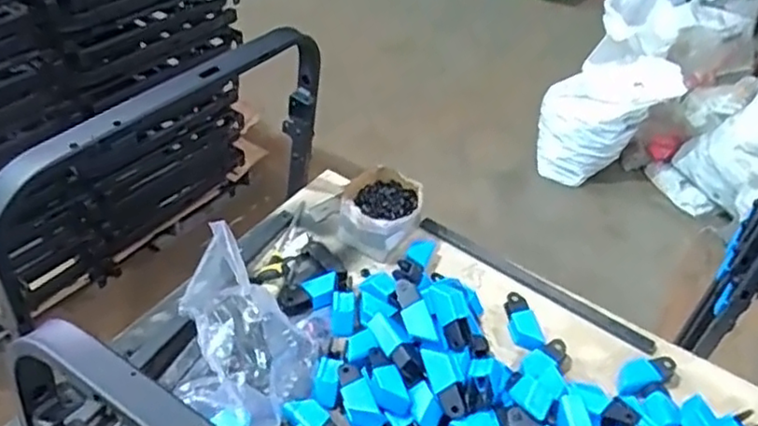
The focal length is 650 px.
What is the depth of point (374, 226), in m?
0.954
